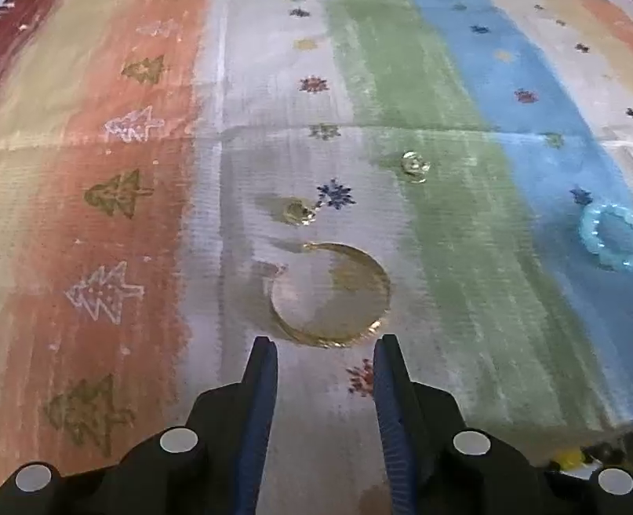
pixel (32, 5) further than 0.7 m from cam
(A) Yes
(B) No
(B)
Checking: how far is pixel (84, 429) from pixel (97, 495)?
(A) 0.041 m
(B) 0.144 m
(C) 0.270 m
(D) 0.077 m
(B)
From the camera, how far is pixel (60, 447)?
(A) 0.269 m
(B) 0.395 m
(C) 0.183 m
(C)
